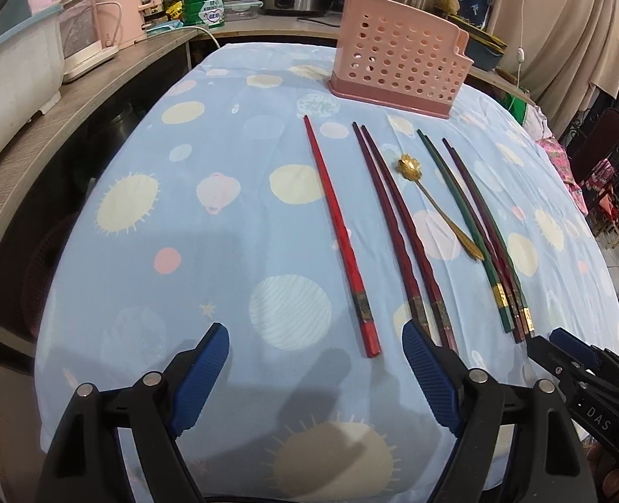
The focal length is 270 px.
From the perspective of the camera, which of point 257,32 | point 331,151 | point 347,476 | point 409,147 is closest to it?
point 347,476

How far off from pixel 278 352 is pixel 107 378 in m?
0.111

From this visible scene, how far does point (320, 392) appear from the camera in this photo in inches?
4.99

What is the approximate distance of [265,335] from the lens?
5.55 inches

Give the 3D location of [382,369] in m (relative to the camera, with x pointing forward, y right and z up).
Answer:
(0.136, 0.041, -0.067)

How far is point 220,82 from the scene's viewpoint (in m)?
0.289

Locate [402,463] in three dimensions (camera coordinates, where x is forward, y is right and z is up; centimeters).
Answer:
(10.5, 5.1, -11.8)

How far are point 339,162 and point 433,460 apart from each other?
23.7cm

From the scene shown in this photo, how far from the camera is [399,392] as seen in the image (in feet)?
0.423

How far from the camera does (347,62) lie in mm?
259

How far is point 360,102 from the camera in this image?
29.3cm

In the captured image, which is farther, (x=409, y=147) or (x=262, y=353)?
(x=409, y=147)

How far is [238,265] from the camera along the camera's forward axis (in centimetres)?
16.1

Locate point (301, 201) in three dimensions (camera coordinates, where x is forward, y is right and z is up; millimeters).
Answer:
(194, -6, 37)

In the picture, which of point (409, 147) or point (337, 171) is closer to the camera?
point (337, 171)

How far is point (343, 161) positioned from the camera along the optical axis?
0.224 metres

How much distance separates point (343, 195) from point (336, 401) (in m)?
0.146

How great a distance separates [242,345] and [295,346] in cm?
3.0

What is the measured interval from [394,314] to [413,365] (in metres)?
0.057

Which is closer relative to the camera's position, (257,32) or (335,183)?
(335,183)

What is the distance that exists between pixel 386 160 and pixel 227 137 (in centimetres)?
15.2

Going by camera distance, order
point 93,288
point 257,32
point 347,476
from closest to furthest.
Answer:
point 347,476 < point 93,288 < point 257,32

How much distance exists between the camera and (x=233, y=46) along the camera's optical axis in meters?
0.412
